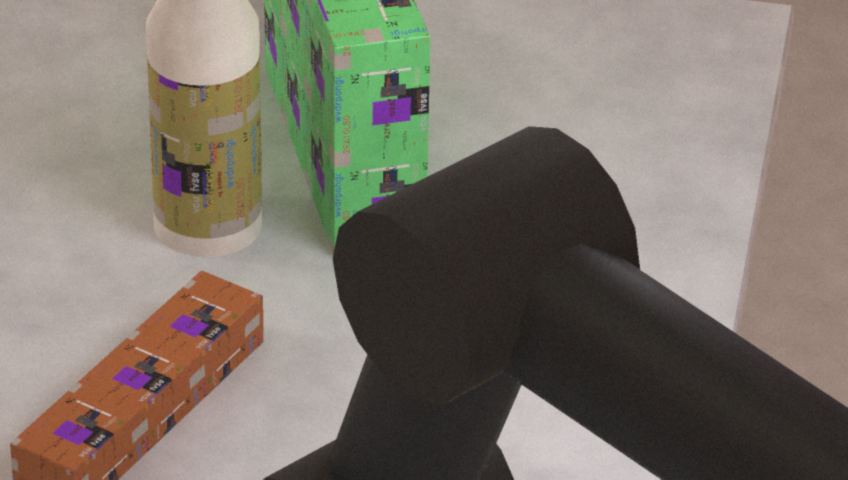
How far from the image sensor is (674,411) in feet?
5.141

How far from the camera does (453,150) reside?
2.284 m

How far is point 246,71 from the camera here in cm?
211.7

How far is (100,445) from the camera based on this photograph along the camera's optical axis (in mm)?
1986

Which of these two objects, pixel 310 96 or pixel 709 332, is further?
pixel 310 96

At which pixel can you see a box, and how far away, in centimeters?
(351, 97), 211.5 centimeters

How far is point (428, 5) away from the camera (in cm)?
242.0

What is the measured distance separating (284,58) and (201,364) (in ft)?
0.956

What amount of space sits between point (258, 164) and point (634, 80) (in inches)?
12.24

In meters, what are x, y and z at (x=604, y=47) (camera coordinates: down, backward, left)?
(-0.133, -2.382, -0.125)

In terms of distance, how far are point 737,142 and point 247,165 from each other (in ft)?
1.143

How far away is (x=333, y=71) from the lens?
6.902 ft

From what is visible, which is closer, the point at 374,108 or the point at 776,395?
the point at 776,395

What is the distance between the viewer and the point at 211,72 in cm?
210.2

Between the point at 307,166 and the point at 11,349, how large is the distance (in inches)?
9.76

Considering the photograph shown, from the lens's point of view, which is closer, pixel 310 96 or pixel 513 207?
pixel 513 207

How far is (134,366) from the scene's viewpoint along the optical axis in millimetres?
2042

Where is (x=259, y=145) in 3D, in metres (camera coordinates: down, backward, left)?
(-0.060, -2.169, 0.104)
